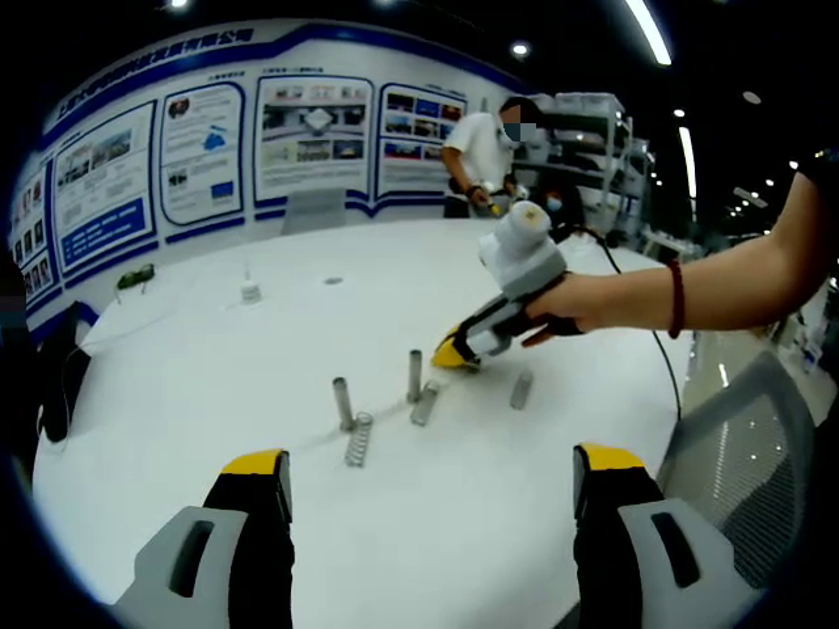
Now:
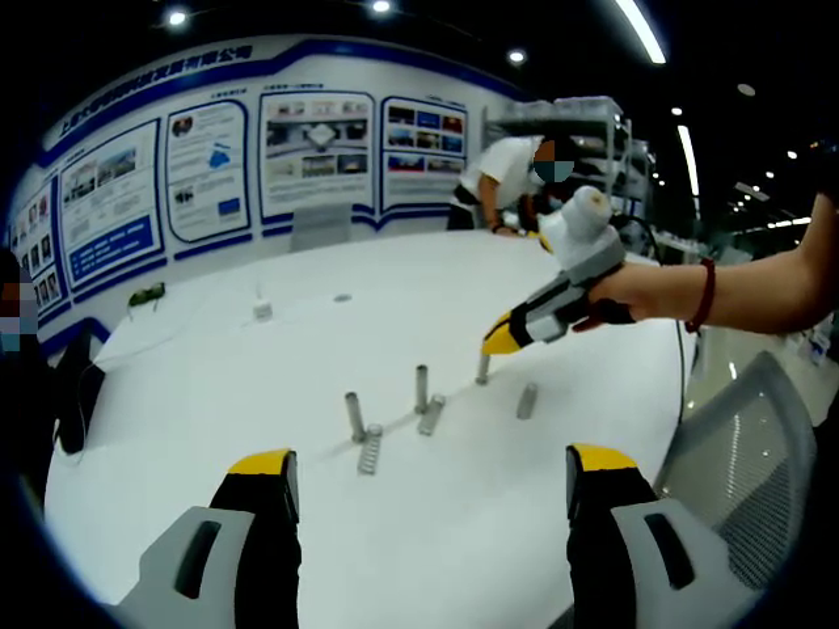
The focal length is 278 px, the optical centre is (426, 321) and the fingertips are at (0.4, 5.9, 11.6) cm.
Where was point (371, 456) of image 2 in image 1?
[360, 446]
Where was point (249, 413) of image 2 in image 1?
[235, 400]
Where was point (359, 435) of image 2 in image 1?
[348, 424]
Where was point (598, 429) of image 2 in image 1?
[595, 422]
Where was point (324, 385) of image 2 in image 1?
[312, 371]
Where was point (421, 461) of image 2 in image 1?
[413, 452]
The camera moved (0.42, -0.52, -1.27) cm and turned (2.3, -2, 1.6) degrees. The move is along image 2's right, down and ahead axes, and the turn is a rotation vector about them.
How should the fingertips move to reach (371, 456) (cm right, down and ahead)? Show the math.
In image 1: (360, 446)
Lens distortion: small
With the camera's turn undone = (360, 446) rotated by (-2.3, 2, -1.6) degrees = (373, 460)
Parallax in y = 460 − 456 = 4 px, too small to triangulate
Depth by eye ≈ 23.7 cm
Right of the camera ≈ -5.2 cm
Down from the camera ≈ 12.7 cm
From the fingertips = (right, down, depth) − fingertips = (-5.2, 12.7, 23.7) − (0.4, 5.9, 11.6) = (-5.6, 6.8, 12.1) cm
Between the fingers? no
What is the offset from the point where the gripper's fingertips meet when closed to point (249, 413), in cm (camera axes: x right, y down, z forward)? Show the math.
In image 1: (235, 400)
Lens distortion: too large to triangulate
Depth by eye ≈ 26.8 cm
Right of the camera ≈ -20.9 cm
Down from the camera ≈ 10.9 cm
From the fingertips = (right, down, depth) − fingertips = (-20.9, 10.9, 26.8) − (0.4, 5.9, 11.6) = (-21.3, 5.0, 15.2) cm
Between the fingers? no
